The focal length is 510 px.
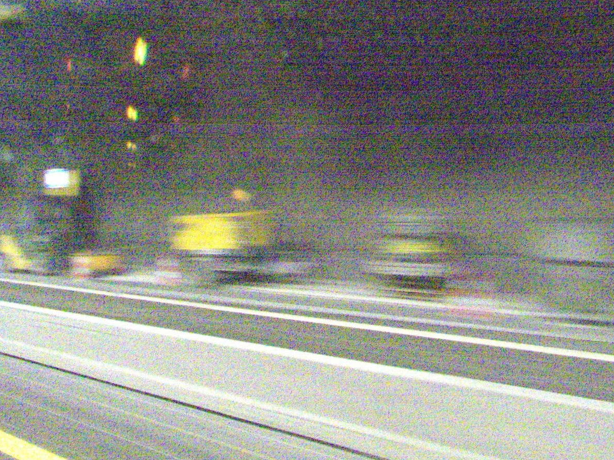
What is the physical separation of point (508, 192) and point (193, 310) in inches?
248

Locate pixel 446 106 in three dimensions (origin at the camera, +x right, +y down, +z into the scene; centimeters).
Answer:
(288, -246, 1016)

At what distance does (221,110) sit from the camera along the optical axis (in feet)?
45.5

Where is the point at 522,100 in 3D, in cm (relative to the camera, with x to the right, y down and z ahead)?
(409, -237, 918)

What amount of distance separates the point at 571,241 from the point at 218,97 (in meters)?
9.74

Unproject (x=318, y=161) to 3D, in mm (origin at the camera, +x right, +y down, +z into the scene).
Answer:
(312, -1644, 12704)

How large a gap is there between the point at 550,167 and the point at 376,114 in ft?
12.8

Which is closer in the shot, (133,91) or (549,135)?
(549,135)

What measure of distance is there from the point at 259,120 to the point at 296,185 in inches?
73.4

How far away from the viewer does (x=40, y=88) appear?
17.5 m

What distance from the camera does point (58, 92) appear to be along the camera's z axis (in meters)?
17.3

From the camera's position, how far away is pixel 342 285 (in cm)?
1113

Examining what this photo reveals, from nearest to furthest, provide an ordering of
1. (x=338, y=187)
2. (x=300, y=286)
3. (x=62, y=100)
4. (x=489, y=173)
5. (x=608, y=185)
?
(x=608, y=185)
(x=489, y=173)
(x=300, y=286)
(x=338, y=187)
(x=62, y=100)

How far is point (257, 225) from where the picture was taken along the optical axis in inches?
459

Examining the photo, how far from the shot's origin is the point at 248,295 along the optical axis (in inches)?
412

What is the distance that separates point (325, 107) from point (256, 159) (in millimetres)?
2874

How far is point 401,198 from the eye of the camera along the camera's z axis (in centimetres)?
1137

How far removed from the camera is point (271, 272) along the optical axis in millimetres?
11526

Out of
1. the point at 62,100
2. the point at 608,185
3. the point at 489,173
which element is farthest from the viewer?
the point at 62,100

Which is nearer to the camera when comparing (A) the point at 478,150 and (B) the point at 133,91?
(A) the point at 478,150

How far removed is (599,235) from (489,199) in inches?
136

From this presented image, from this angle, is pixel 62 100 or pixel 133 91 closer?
pixel 133 91

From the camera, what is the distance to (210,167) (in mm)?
15175
